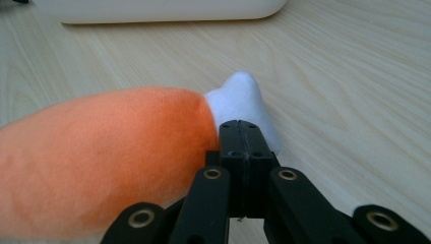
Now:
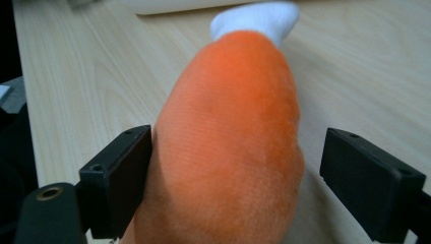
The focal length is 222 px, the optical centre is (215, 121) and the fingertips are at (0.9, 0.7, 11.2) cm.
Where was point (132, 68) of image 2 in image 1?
[48, 73]
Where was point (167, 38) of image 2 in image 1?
[87, 47]
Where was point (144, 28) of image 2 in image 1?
[67, 37]
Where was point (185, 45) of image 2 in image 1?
[103, 54]
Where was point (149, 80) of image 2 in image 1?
[63, 85]
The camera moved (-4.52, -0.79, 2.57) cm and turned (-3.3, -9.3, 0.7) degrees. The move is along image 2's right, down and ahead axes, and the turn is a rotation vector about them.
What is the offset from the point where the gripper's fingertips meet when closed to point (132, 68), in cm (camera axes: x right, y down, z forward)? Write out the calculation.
In image 1: (48, 73)
Lens distortion: small
Without the rotation = (48, 73) rotated by (3.3, 9.3, -0.7) degrees = (96, 67)
Shift in x = 96 − 132 = -36 px
Pixels from centre = 96 − 215 = -119 px
Depth = (focal length × move right − pixels from centre × move ahead) / shift = (222 × (-4.52) − (-119) × 2.57) / (-36) = (-1003.44 − (-305.83)) / (-36) = -697.61 / (-36) = 19.4 cm
Right of the camera = (x − centre x) × depth / focal length = (132 − 215) × 19.4 / 222 = -7.3 cm
Down from the camera = (y − centre y) × depth / focal length = (68 − 121) × 19.4 / 222 = -4.6 cm
From the fingertips = (right, down, depth) − fingertips = (-7.3, -4.6, 19.4) − (0.9, 0.7, 11.2) = (-8.2, -5.3, 8.2) cm
Is that point where the fingertips would close? no
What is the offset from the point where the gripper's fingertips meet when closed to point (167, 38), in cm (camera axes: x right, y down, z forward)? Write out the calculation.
In image 1: (87, 47)
Lens distortion: small
Without the rotation = (87, 47) rotated by (3.3, 9.3, -0.7) degrees = (128, 40)
Shift in x = 128 − 167 = -39 px
Pixels from centre = 128 − 215 = -87 px
Depth = (focal length × move right − pixels from centre × move ahead) / shift = (222 × (-4.52) − (-87) × 2.57) / (-39) = (-1003.44 − (-223.59)) / (-39) = -779.85 / (-39) = 20.0 cm
Right of the camera ≈ -4.3 cm
Down from the camera ≈ -7.6 cm
From the fingertips = (right, down, depth) − fingertips = (-4.3, -7.6, 20.0) − (0.9, 0.7, 11.2) = (-5.2, -8.3, 8.8) cm
Is that point where the fingertips would close? no
